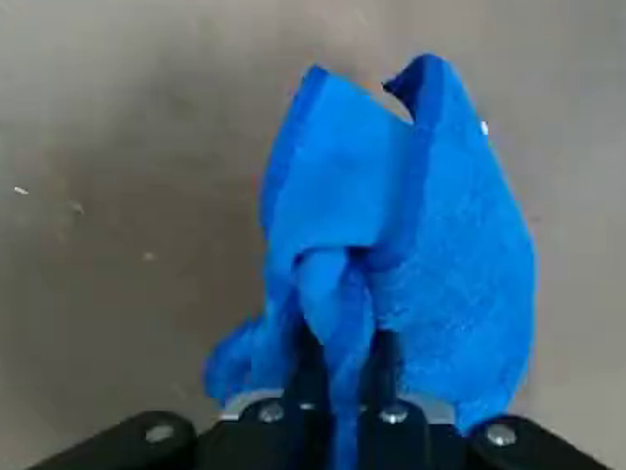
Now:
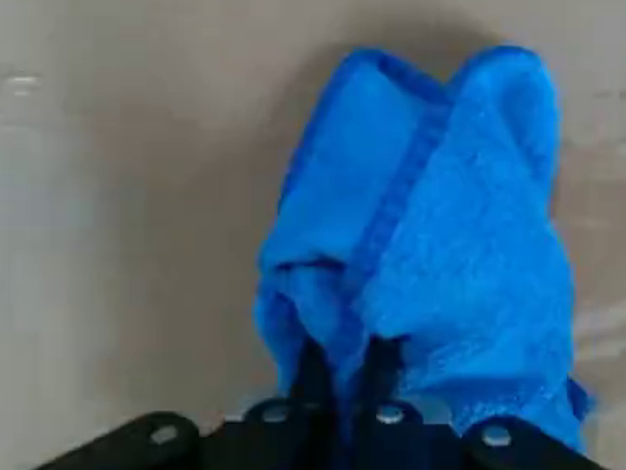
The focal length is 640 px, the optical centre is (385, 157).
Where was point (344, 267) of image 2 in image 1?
moved
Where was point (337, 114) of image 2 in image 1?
moved
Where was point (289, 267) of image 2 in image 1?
moved
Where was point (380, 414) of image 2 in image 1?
on the gripper
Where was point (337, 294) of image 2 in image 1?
moved
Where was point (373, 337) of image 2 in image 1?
moved
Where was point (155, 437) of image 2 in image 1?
on the gripper
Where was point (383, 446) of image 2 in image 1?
on the gripper
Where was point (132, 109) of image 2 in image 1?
out of view
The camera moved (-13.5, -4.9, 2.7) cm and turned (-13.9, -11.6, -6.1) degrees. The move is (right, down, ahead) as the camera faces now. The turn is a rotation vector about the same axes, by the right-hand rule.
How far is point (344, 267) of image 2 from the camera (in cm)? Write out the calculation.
Same point in image 1: it moved, so can't triangulate
Depth: about 13.4 cm
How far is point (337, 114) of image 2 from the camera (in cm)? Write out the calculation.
Same point in image 1: it moved, so can't triangulate
Depth: about 14.2 cm
